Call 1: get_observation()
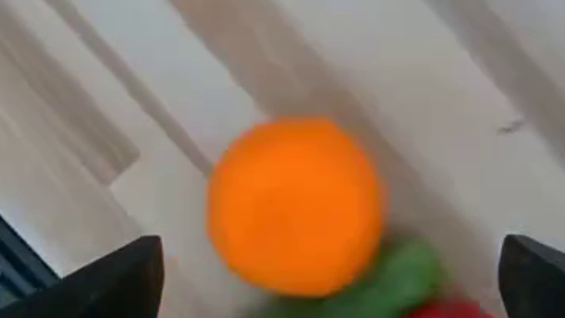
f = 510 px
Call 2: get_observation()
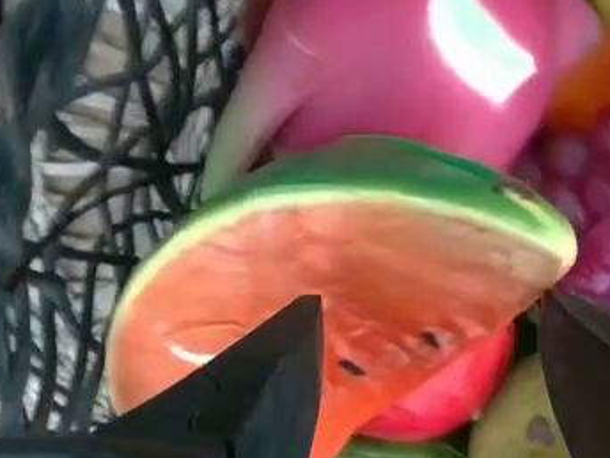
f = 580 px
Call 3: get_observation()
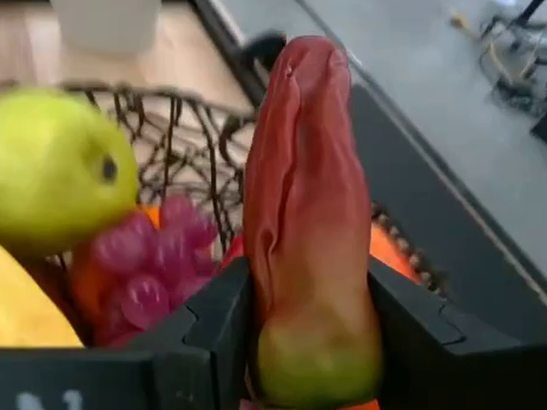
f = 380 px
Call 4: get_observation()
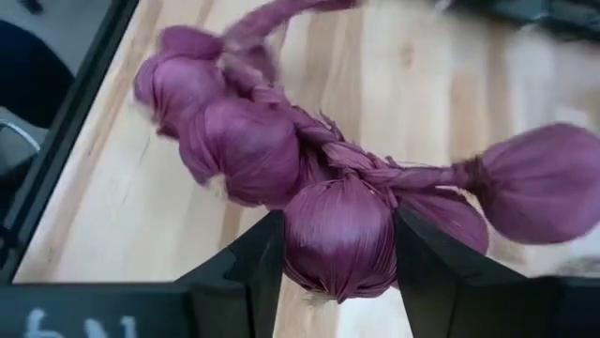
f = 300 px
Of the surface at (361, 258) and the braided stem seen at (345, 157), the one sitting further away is the braided stem seen at (345, 157).
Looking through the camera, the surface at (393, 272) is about 96 millimeters away.
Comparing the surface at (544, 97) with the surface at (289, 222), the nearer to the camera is the surface at (289, 222).
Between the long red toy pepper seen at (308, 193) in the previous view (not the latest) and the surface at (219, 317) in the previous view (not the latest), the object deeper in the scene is the long red toy pepper seen at (308, 193) in the previous view (not the latest).
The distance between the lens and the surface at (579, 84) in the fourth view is 344 millimeters.
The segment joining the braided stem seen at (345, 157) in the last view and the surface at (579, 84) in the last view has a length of 387 millimeters.
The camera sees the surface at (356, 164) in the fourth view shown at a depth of 117 millimeters.
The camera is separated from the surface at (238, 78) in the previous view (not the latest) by 438 millimeters.
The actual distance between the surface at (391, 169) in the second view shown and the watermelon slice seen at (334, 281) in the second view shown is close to 26 millimeters.
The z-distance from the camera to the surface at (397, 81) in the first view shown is 236 millimeters.
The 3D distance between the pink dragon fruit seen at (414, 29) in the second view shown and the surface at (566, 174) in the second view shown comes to 81 millimeters.
